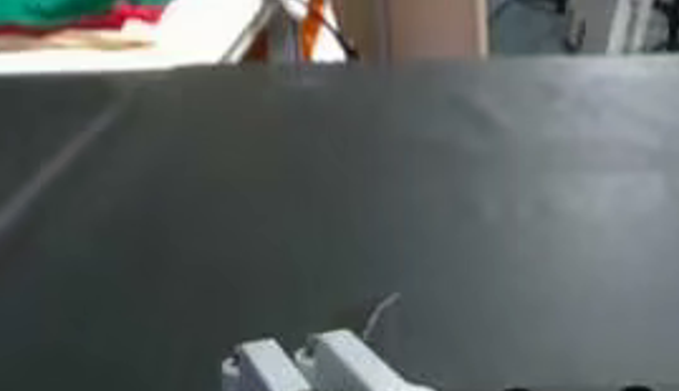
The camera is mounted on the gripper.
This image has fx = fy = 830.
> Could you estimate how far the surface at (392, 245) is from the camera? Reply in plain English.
The surface at (392, 245) has a depth from the camera of 42.0 centimetres.
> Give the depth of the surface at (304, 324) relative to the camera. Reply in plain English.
From the lens, the surface at (304, 324) is about 37.4 centimetres away.
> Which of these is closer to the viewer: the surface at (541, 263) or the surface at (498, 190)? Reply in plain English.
Between the surface at (541, 263) and the surface at (498, 190), the lens is nearest to the surface at (541, 263).
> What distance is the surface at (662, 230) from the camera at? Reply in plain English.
The surface at (662, 230) sits 40.0 centimetres from the camera.
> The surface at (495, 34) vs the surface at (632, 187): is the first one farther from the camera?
yes
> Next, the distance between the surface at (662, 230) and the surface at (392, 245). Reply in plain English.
The surface at (662, 230) and the surface at (392, 245) sit about 13.6 centimetres from each other.
